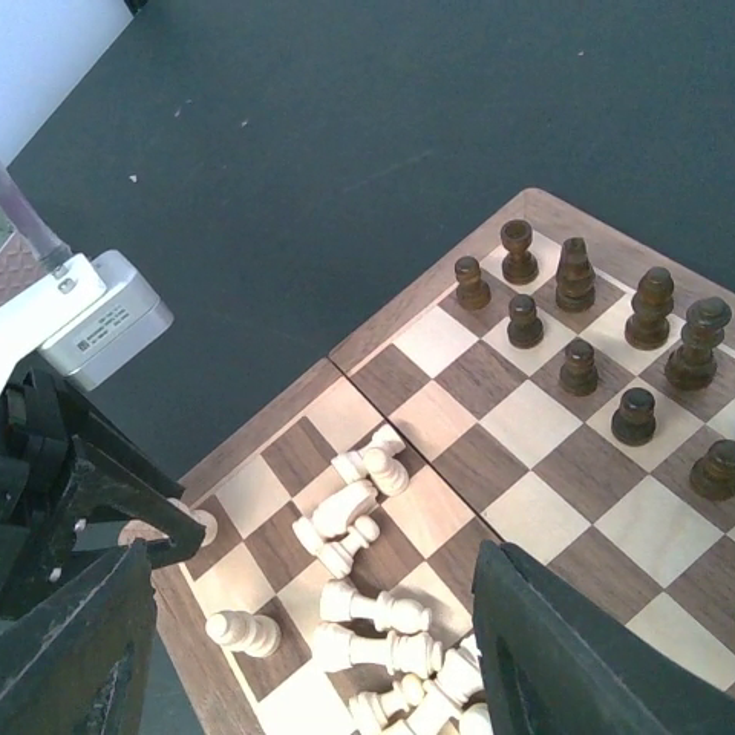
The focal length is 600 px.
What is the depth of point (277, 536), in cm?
27.2
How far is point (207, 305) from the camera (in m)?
0.400
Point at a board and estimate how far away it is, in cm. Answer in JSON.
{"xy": [518, 460], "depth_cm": 24.8}
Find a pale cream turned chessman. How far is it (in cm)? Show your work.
Location: (340, 605)
Edges: (320, 598), (430, 617)
Size in the image = √((430 - 320)² + (617 - 598)²) = 112 px
True size ≈ 4.3 cm
Depth = focal length × true size / size in the image = 600 × 4.3 / 112 = 23.0 cm
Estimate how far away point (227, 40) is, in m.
0.573
